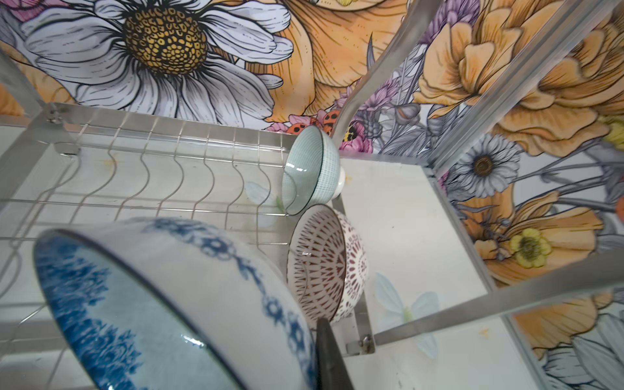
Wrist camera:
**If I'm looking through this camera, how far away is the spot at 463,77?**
0.397 meters

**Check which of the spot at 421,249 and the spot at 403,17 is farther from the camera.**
the spot at 421,249

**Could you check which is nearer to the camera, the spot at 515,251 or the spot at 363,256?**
the spot at 363,256

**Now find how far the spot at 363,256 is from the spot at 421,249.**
0.234 meters

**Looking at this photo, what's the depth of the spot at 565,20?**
0.326 meters

